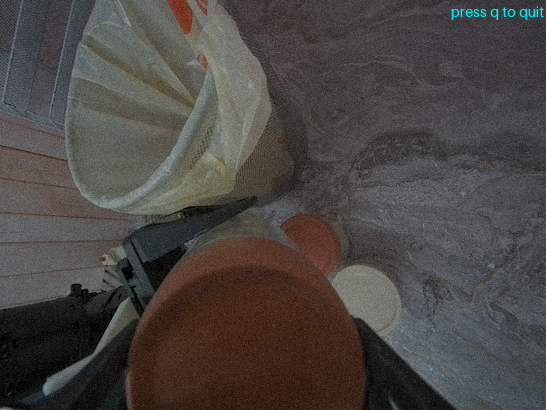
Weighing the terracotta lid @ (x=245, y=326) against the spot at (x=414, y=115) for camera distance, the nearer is the terracotta lid @ (x=245, y=326).
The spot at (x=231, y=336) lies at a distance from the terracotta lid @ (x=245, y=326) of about 0.5 centimetres.
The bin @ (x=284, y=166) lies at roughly 38.4 centimetres from the camera.
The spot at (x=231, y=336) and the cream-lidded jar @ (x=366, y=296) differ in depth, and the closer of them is the spot at (x=231, y=336).
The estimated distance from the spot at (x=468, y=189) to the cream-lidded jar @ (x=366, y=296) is 18.7 centimetres.
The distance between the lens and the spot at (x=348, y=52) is 40.9 centimetres.
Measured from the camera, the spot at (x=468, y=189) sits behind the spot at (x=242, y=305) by 25.5 centimetres.
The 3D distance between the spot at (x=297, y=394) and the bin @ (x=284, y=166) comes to 33.2 centimetres.
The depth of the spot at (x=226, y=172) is 19.6 centimetres.
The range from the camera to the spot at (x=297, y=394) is 7.2 centimetres.
